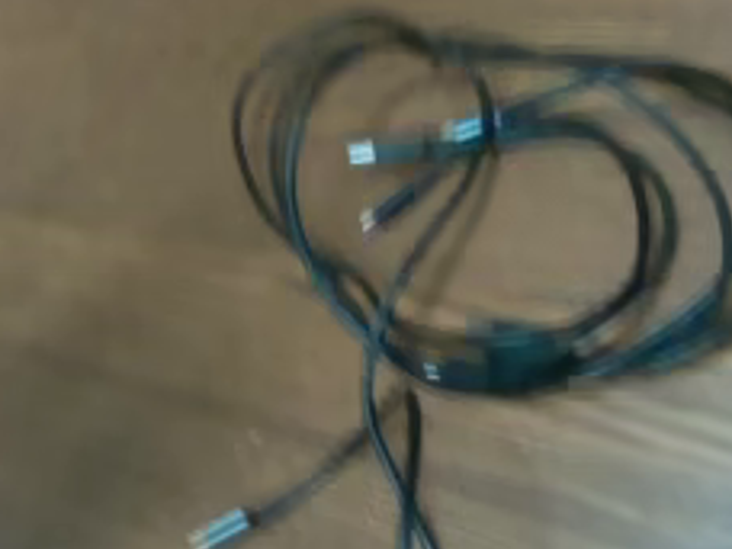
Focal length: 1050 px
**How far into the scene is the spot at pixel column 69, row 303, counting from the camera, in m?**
0.573 metres

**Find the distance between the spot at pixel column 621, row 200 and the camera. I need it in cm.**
42.6 centimetres

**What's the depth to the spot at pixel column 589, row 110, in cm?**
45.0 centimetres

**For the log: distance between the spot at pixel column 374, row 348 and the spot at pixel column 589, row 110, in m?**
0.137 metres

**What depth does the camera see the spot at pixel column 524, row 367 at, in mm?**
417 millimetres

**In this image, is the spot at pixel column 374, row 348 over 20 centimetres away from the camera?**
yes

